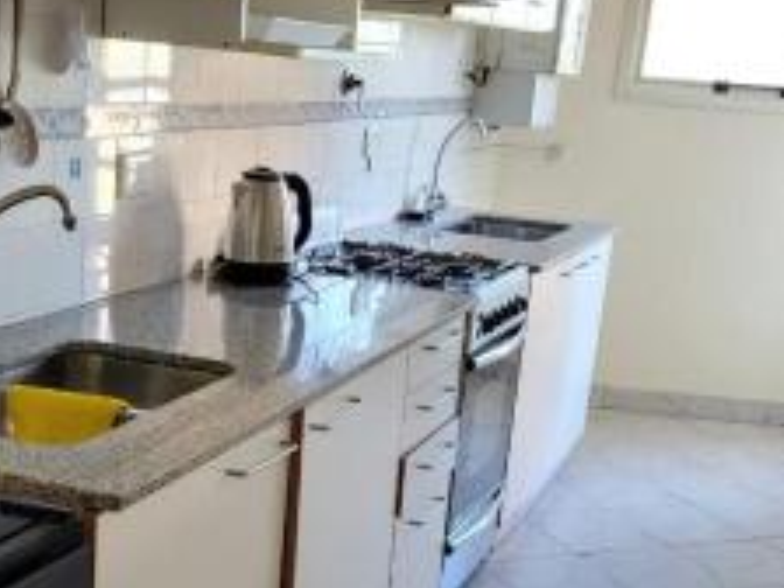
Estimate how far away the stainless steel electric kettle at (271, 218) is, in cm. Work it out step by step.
Edges: (265, 166), (265, 284)
Real size ≈ 27.6 cm
Size in pixels = 284 - 166 = 118 px
Focal length ≈ 1320 px
Distance from the camera = focal length × real size / size in pixels = 1320 × 27.6 / 118 = 308.7 cm
